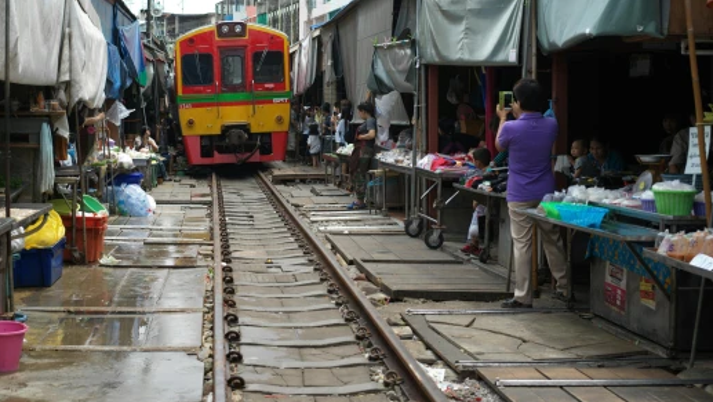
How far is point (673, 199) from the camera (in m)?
5.68
